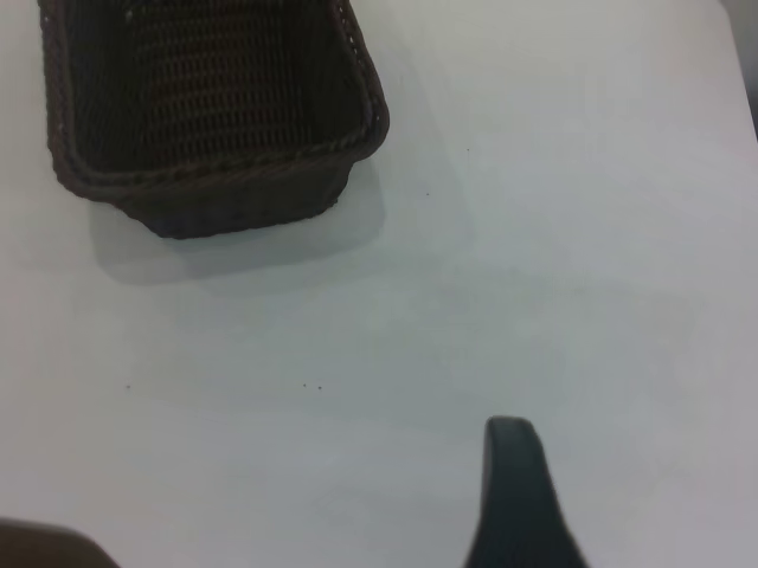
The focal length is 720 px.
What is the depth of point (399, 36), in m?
0.637
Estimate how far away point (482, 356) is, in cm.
48.3
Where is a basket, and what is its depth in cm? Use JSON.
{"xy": [209, 117], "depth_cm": 55.5}
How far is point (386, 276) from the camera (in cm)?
50.9
